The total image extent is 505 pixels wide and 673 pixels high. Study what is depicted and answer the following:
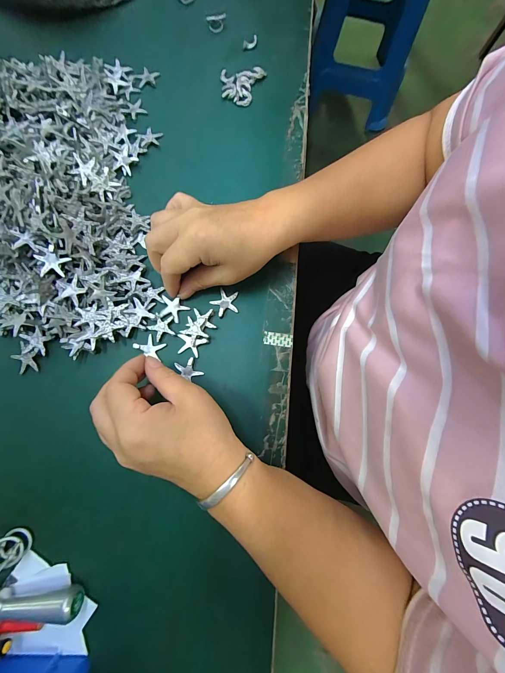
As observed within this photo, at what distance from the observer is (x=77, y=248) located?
0.843 ft

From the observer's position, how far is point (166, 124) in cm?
31.2

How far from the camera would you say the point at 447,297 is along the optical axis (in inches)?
6.90

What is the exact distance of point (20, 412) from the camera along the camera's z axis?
249 millimetres

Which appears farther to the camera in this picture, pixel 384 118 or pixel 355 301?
pixel 384 118

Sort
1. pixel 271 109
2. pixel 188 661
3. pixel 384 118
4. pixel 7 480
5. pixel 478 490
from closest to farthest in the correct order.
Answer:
pixel 478 490 → pixel 188 661 → pixel 7 480 → pixel 271 109 → pixel 384 118

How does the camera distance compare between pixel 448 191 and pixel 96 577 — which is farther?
pixel 96 577

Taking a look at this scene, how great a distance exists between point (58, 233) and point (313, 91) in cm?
119.6

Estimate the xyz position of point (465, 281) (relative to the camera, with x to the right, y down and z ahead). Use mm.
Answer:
(133, -34, 168)

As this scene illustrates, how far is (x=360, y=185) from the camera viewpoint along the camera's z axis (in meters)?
0.241

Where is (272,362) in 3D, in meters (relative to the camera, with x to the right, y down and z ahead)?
(0.019, 0.025, 0.259)

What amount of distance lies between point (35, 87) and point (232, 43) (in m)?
0.231

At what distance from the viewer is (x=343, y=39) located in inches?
43.47

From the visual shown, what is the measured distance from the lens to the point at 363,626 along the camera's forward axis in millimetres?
175

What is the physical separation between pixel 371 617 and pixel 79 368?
0.300m

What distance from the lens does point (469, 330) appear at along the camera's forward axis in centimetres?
16.5

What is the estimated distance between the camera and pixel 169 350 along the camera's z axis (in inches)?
10.23

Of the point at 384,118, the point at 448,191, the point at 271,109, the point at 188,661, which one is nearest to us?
the point at 448,191

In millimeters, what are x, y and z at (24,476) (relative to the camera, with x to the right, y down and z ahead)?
(-202, 124, 238)

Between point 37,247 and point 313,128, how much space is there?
1225 millimetres

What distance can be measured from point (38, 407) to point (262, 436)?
21.0 centimetres

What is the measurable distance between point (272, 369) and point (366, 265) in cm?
21.7

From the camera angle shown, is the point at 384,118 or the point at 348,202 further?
the point at 384,118
